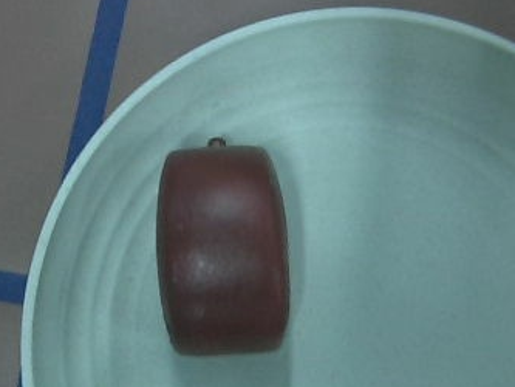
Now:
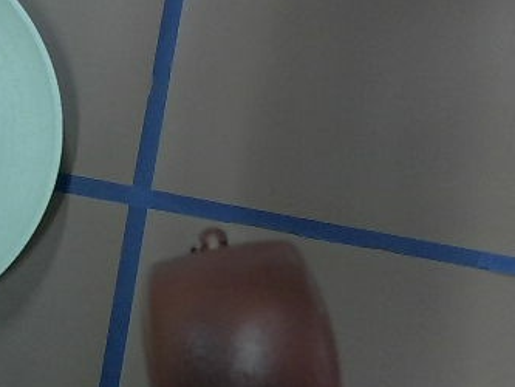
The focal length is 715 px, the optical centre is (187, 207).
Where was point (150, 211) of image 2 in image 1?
out of view
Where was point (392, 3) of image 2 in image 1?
out of view
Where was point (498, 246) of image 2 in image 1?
out of view
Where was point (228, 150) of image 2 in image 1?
out of view
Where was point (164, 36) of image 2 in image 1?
out of view
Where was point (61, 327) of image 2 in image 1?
out of view
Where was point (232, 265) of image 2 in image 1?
moved
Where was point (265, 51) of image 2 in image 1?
out of view
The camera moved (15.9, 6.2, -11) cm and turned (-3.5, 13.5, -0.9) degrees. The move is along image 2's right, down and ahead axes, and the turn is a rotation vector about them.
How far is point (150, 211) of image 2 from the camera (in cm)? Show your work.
In image 1: out of view, so can't triangulate
Depth ≈ 37.2 cm
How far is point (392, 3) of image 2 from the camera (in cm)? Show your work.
In image 1: out of view, so can't triangulate
Depth ≈ 41.0 cm
